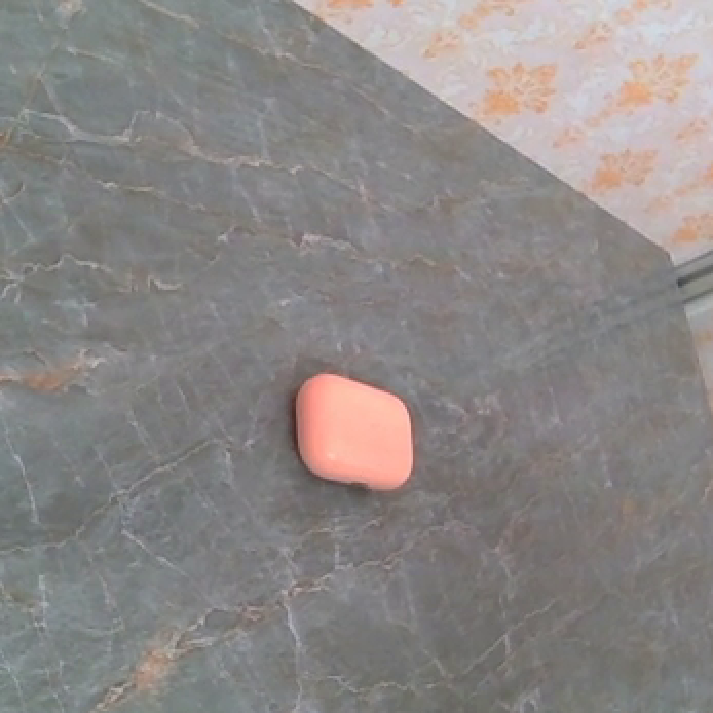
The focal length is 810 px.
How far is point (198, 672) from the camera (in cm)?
27.1
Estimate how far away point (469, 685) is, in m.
0.365
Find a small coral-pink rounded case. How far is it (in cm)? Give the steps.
Pixel: (354, 430)
Edge pixels: (354, 381), (354, 481)
Size in pixels = 481 − 381 = 100 px
Actual size ≈ 4.3 cm
Depth = focal length × actual size / size in pixels = 810 × 4.3 / 100 = 34.8 cm
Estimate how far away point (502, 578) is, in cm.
40.9
